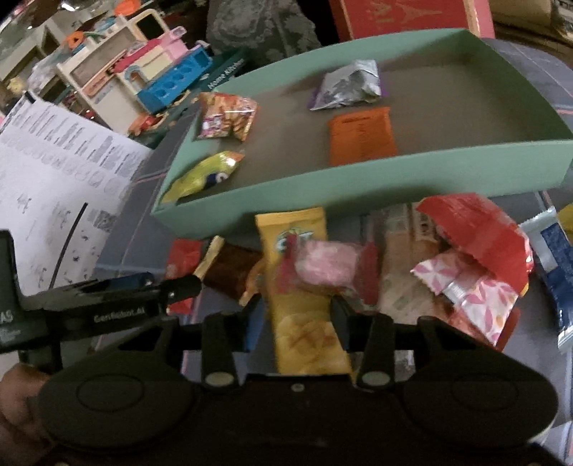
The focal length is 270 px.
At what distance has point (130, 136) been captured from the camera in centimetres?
73.3

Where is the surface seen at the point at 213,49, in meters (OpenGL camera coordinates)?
(-0.354, 0.798, -0.891)

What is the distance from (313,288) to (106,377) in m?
0.14

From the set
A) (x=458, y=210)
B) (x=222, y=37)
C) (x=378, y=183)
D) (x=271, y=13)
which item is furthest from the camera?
(x=222, y=37)

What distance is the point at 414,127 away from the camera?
230 millimetres

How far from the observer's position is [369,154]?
0.676 ft

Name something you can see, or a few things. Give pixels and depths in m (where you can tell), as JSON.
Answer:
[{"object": "green tray", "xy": [358, 172], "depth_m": 0.169}, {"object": "yellow snack packet", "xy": [304, 323], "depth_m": 0.163}, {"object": "big red packet", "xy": [476, 229], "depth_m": 0.124}, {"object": "pink candy", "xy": [326, 265], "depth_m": 0.168}, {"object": "blue packet", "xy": [559, 258]}]

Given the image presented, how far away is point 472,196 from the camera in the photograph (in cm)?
13.9

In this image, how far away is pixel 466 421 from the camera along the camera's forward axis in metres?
0.04

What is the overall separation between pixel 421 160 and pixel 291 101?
24.0cm

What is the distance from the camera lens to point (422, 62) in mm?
275

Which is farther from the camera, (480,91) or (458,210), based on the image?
(480,91)

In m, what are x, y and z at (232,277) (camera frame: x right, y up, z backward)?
(-0.054, -0.035, -0.220)

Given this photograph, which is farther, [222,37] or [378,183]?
[222,37]

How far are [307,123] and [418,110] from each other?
0.422 feet

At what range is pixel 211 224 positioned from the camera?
0.24 m

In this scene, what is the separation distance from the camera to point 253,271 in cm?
20.3

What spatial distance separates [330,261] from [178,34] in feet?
3.17
